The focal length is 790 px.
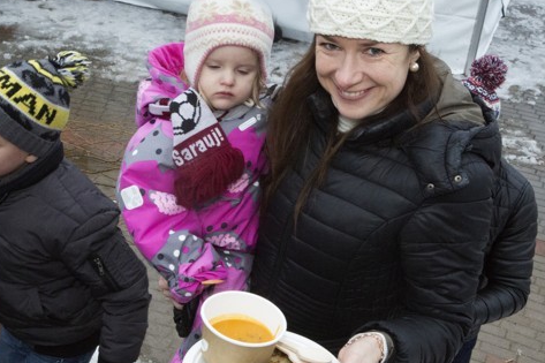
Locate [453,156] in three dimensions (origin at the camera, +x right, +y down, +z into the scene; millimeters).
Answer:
(461, -64, 2030)

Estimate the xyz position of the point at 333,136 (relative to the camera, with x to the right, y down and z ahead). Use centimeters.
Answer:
(17, -13, 224)

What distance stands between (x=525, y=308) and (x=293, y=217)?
163 inches

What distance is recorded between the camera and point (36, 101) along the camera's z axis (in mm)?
2668

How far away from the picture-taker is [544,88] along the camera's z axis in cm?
1016

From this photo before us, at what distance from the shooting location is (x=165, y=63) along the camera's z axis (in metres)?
2.66

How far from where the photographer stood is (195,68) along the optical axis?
2496 millimetres

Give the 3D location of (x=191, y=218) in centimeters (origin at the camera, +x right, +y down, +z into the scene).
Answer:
(-25, 11, 244)

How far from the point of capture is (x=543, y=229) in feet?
23.0

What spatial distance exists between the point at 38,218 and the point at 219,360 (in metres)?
0.94

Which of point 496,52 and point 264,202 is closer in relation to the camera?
point 264,202

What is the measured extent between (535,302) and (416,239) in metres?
4.29

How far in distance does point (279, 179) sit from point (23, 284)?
1.08m

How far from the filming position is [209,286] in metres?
2.45

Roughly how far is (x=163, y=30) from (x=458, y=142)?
341 inches

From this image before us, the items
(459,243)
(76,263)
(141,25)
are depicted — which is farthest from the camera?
(141,25)

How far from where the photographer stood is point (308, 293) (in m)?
2.29

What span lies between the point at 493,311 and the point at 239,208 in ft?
3.88

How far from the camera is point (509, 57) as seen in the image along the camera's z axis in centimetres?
1094

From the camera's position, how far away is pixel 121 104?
810cm

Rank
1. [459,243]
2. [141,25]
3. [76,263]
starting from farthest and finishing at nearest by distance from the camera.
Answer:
[141,25] → [76,263] → [459,243]

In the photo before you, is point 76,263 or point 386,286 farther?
point 76,263
